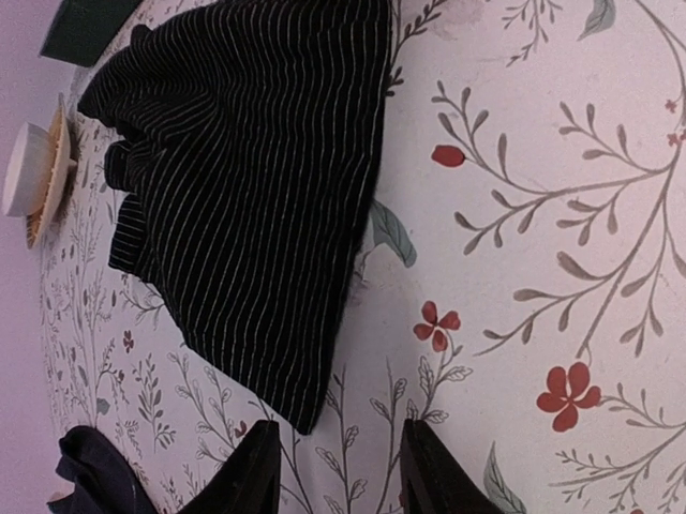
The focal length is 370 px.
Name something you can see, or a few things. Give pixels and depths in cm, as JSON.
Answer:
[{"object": "underwear", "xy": [245, 194], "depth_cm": 15.7}]

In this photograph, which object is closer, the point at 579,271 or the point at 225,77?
the point at 579,271

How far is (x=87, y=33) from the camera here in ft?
1.065

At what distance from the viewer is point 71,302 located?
30.1 centimetres

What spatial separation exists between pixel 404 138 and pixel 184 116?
11.6 cm

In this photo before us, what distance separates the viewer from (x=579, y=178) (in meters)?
0.088

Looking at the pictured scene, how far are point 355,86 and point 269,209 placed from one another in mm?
60

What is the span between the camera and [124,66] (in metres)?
0.187

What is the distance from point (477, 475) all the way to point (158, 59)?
249mm

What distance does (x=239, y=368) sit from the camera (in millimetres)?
144

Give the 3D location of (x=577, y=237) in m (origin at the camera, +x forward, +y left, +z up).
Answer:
(0.088, -0.066, 0.004)

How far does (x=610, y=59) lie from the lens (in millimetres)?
82

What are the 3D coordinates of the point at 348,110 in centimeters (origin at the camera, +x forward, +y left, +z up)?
(12.5, -0.3, 5.1)

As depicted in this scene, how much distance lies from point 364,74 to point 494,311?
9.2 centimetres

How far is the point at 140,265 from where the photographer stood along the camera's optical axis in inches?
7.53

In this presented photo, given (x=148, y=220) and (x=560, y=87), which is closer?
(x=560, y=87)

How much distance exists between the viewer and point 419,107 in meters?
0.119

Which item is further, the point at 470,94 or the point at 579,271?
the point at 470,94
